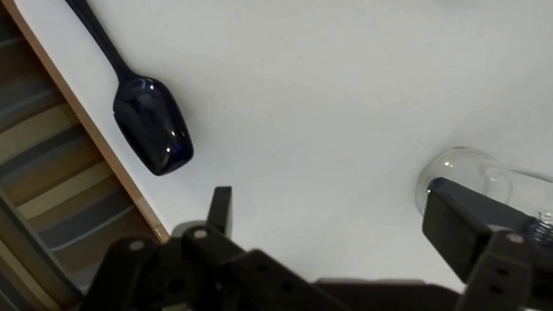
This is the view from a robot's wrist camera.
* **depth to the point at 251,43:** 31.4 centimetres
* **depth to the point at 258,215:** 35.6 centimetres
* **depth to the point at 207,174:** 33.9 centimetres
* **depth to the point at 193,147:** 30.2 centimetres
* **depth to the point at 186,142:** 29.3 centimetres
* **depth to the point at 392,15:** 32.5 centimetres
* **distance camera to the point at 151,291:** 10.3 centimetres
